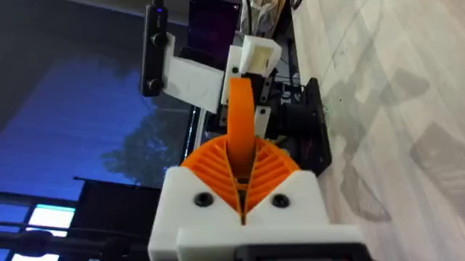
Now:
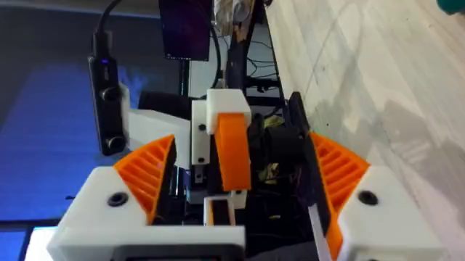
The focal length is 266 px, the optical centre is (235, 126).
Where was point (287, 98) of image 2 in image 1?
[304, 84]
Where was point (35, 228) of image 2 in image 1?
[37, 205]
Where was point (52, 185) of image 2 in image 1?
[61, 166]
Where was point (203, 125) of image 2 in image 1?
[236, 68]
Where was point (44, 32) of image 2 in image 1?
[78, 24]
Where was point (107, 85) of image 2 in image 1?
[157, 32]
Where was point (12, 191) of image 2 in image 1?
[23, 167]
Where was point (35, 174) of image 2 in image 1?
[47, 154]
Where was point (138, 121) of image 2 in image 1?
[178, 66]
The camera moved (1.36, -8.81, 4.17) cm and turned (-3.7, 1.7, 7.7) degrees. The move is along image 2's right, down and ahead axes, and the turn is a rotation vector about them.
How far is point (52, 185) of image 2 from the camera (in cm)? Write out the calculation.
In image 1: (61, 166)
Lens distortion: small
Without the rotation = (61, 166) rotated by (3.7, -1.7, -7.7) degrees = (57, 173)
Shift in y = 173 - 185 = -12 px
Pixels from centre = 173 - 126 = 47 px
Depth = (focal length × move down - pixels from centre × move ahead) / shift = (266 × (-8.81) - 47 × 4.17) / (-12) = (-2343.46 - 195.99) / (-12) = -2539.45 / (-12) = 211.6 cm
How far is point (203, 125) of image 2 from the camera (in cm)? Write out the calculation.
In image 1: (236, 68)
Lens distortion: small
Without the rotation = (236, 68) rotated by (3.7, -1.7, -7.7) degrees = (219, 51)
Shift in y = 51 - 125 = -74 px
Pixels from centre = 51 - 126 = -75 px
Depth = (focal length × move down - pixels from centre × move ahead) / shift = (266 × (-8.81) - (-75) × 4.17) / (-74) = (-2343.46 - (-312.75)) / (-74) = -2030.71 / (-74) = 27.4 cm
